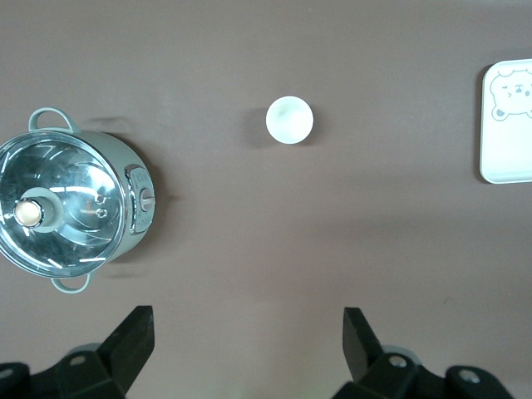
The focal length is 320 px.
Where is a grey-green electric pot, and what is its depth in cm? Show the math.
Location: (78, 193)
Opposite edges: (26, 270), (105, 134)
Size in pixels = sqrt((105 - 26)^2 + (270 - 134)^2) = 157 px
Real size: about 26.4 cm
Depth = focal length * real size / size in pixels = 320 * 26.4 / 157 = 53.8 cm
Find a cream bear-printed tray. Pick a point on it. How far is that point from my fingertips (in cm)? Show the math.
Where the fingertips would meet: at (248, 324), depth: about 16.4 cm
Cream bear-printed tray: at (507, 87), depth: about 58.5 cm
Forward = object depth - fingertip depth = 58.5 - 16.4 = 42.1 cm
Right of the fingertips: about 44.8 cm
Down from the fingertips: about -27.4 cm
Straight-line distance = sqrt(forward^2 + right^2 + down^2) = sqrt(42.1^2 + 44.8^2 + (-27.4)^2) = 67.3 cm
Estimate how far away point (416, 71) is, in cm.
59.0
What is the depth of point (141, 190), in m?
0.550
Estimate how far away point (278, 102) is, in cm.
52.7
